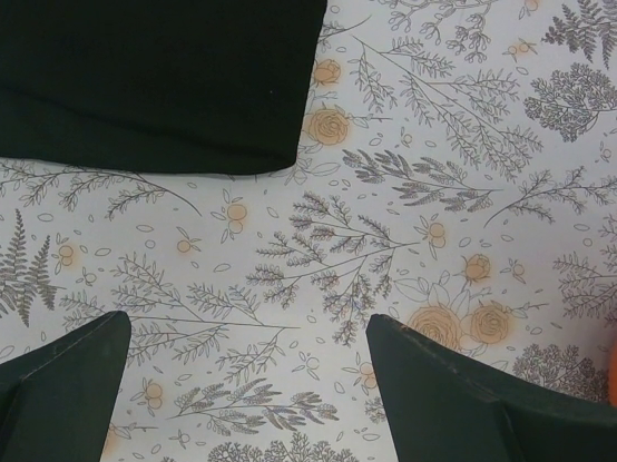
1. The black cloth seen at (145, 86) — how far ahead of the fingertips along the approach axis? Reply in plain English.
The along-axis distance from the fingertips to the black cloth seen at (145, 86) works out to 19.1 centimeters.
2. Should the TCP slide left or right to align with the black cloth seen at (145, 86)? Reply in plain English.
To line up with the black cloth seen at (145, 86), the gripper must shift left.
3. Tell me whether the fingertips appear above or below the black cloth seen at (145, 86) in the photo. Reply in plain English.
The fingertips appear below the black cloth seen at (145, 86) in the photo.
